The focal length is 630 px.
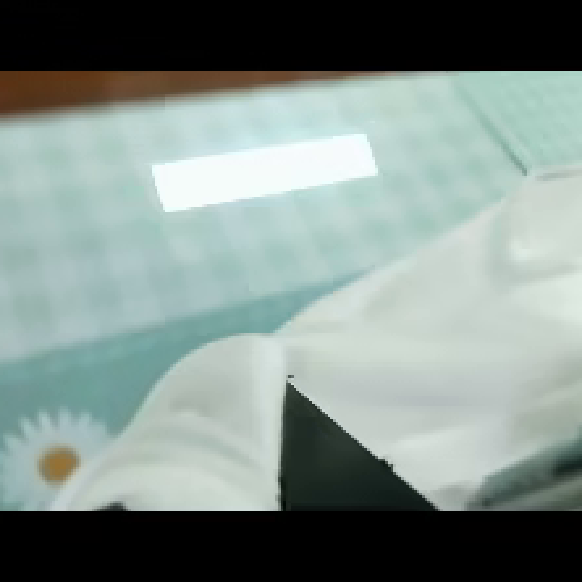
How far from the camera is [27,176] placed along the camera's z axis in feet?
2.583

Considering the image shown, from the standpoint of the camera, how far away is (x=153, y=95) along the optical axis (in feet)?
2.979

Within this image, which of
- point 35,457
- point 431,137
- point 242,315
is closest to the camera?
point 35,457

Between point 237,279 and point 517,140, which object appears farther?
point 517,140

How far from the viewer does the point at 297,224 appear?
2.811ft

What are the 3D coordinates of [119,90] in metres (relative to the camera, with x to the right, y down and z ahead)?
(-0.245, -0.287, 0.897)

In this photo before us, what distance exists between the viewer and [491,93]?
1125mm

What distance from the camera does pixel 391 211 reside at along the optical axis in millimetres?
914

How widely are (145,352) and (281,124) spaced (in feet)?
1.442

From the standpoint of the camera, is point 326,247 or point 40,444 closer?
point 40,444

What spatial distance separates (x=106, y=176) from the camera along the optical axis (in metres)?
0.818

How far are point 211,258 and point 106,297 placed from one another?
0.141 m

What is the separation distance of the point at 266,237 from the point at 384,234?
0.172 m

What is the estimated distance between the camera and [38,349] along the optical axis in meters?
0.662

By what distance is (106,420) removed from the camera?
0.639 meters

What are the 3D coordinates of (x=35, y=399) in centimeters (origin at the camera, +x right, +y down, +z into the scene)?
(-26.0, 11.1, 63.1)

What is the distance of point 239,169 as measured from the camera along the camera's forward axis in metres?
0.888

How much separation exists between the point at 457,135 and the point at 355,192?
0.245m

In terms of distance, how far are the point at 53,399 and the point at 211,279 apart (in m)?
0.235

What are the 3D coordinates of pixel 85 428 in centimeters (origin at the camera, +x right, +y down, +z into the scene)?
(-20.8, 13.9, 62.9)

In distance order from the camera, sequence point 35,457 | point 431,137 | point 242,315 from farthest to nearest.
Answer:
point 431,137, point 242,315, point 35,457

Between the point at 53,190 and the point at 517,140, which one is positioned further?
the point at 517,140

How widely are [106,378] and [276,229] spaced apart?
307mm
